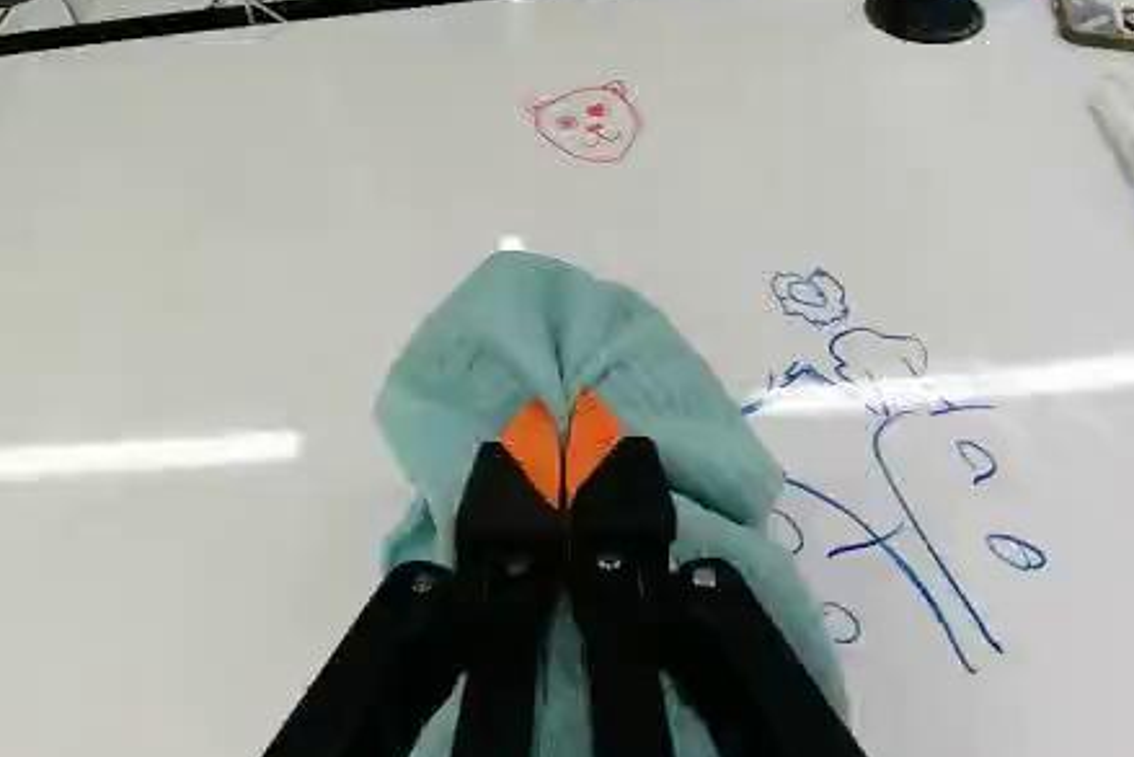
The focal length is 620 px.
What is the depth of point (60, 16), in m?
0.564
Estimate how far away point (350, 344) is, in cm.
34.7
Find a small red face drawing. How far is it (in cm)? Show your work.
Pixel: (587, 120)
Edge pixels: (541, 136), (640, 115)
Apparent span = sqrt((640 - 541)**2 + (136 - 115)**2) = 101 px
Actual span ~ 7.4 cm
Depth = focal length * actual span / apparent span = 620 * 7.4 / 101 = 45.4 cm
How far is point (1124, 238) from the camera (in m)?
0.356
